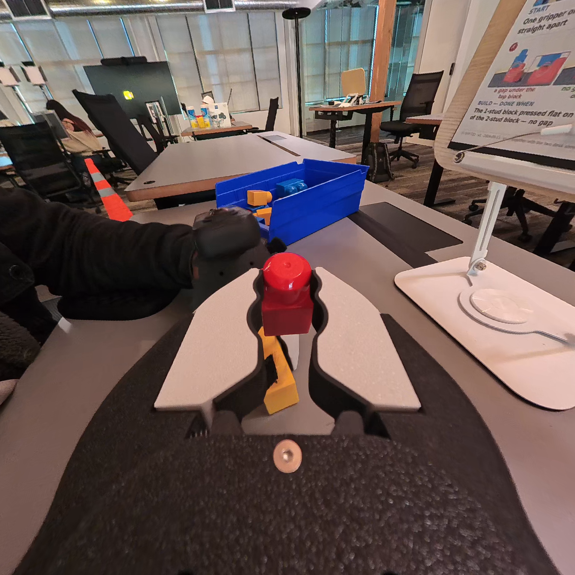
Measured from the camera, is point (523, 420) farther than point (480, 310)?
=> no
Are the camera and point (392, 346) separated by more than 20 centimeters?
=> no
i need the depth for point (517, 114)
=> approx. 23.7 centimeters
